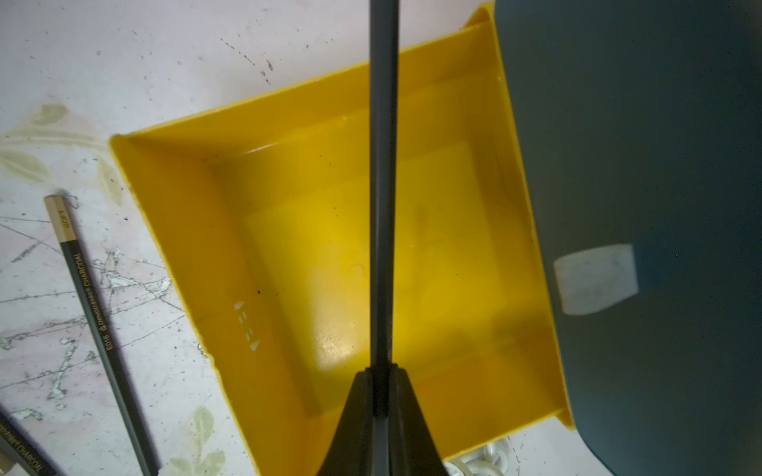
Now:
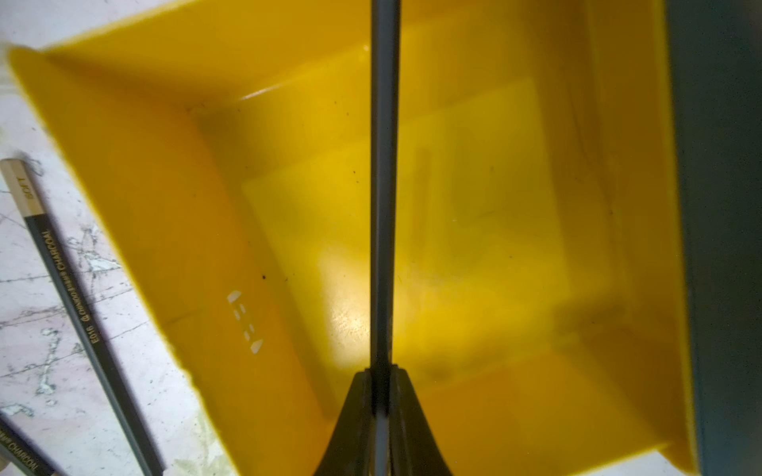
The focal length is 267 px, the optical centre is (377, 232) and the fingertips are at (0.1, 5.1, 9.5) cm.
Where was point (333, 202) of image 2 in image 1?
[317, 231]
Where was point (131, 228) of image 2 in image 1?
[176, 252]
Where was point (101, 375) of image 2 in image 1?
[111, 378]
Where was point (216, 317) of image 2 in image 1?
[228, 320]
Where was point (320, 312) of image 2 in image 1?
[306, 320]
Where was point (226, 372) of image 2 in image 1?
[234, 361]
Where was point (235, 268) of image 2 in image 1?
[239, 283]
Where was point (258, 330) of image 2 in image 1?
[255, 333]
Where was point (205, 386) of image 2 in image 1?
[223, 371]
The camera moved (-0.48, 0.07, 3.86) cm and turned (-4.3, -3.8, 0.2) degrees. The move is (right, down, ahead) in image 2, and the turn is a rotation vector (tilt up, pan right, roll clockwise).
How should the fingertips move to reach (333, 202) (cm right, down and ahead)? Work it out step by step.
In image 1: (317, 231)
Lens distortion: small
Corrected for the turn = (317, 231) rotated by (4.3, 3.8, -0.2) degrees = (335, 211)
Parallax in y = 211 - 202 = 9 px, too small to triangulate
Depth: about 13.8 cm
Right of the camera: about -2.2 cm
Down from the camera: about -1.4 cm
Offset = (right, down, depth) - fingertips = (-2.2, -1.4, 13.8) - (0.1, 5.1, 9.5) = (-2.3, -6.5, 4.3) cm
Between the fingers? no
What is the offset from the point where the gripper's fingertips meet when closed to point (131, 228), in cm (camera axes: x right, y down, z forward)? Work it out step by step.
In image 1: (176, 252)
Lens distortion: small
Corrected for the turn = (176, 252) rotated by (4.3, 3.8, -0.2) degrees = (203, 232)
Parallax in x = 203 - 131 = 72 px
Pixels from centre = 203 - 377 = -174 px
Depth = (focal length * move right - pixels from centre * move ahead) / parallax = (267 * (-0.48) - (-174) * 3.86) / 72 = (-128.16 - (-671.64)) / 72 = 543.48 / 72 = 7.5 cm
Right of the camera = (x - centre x) * depth / focal length = (131 - 377) * 7.5 / 267 = -6.9 cm
Down from the camera = (y - centre y) * depth / focal length = (228 - 232) * 7.5 / 267 = -0.1 cm
Offset = (right, down, depth) - fingertips = (-6.9, -0.1, 7.5) - (0.1, 5.1, 9.5) = (-7.0, -5.2, -2.0) cm
Between the fingers? no
